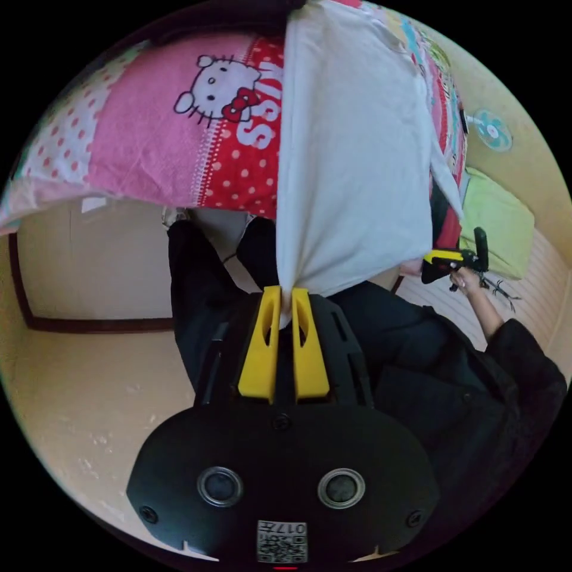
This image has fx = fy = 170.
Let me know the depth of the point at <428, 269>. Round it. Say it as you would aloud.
sixty-seven centimetres

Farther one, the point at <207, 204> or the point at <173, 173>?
the point at <207, 204>

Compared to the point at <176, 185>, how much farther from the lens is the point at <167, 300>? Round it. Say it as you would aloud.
fifty-nine centimetres

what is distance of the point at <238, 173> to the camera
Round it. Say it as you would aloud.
thirteen centimetres

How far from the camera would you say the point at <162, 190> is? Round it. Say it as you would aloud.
eleven centimetres

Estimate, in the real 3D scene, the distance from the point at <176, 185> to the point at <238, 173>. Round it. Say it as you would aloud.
six centimetres

